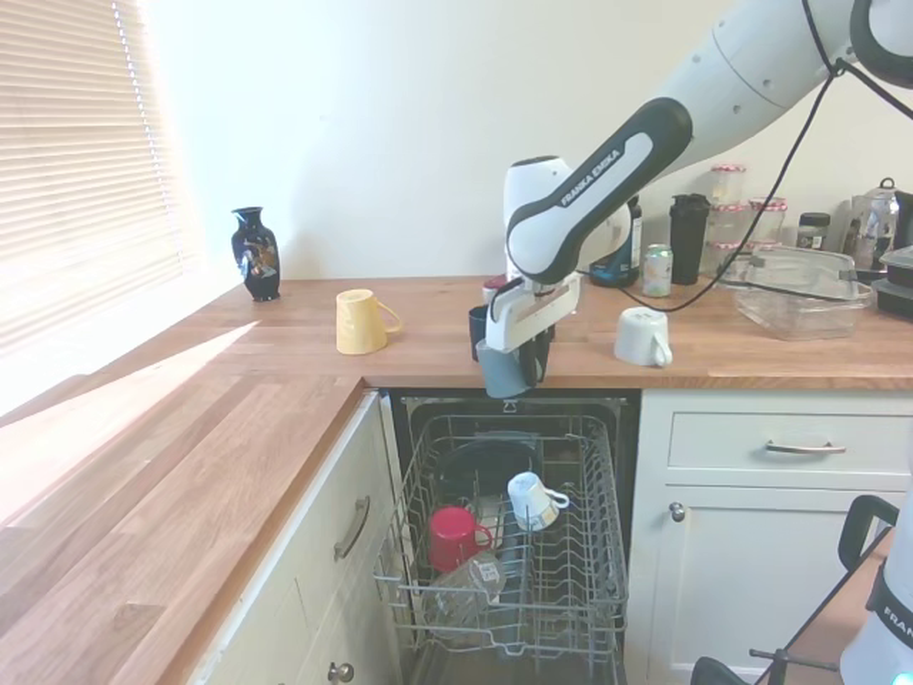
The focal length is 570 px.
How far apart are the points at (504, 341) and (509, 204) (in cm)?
19.2
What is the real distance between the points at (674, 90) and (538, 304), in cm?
36.6
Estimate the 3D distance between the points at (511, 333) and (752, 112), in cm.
40.1
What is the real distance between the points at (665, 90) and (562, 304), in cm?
39.2
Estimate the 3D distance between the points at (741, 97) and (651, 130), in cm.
8.1
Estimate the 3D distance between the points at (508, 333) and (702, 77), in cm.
39.5
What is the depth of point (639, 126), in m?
0.56
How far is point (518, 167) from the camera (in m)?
0.76
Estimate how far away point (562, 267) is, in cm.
67.0
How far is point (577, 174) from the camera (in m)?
0.62
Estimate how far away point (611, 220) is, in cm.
70.9
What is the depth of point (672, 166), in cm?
57.2
